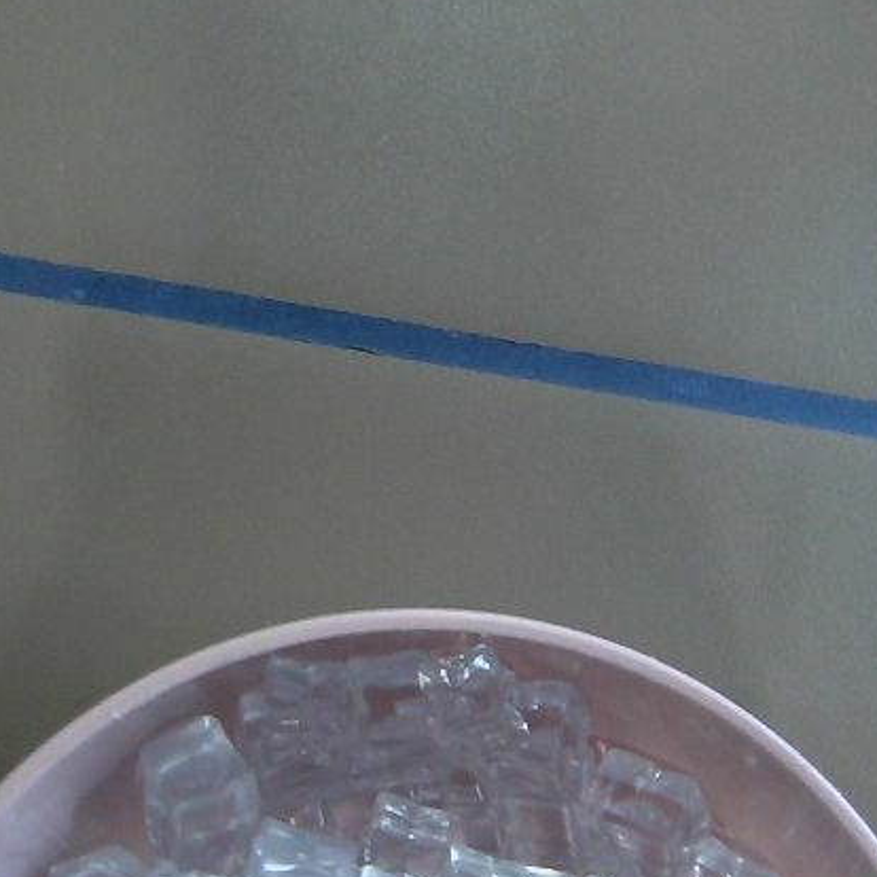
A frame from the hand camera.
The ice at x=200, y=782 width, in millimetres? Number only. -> 26
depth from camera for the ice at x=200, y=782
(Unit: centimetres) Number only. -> 22.3
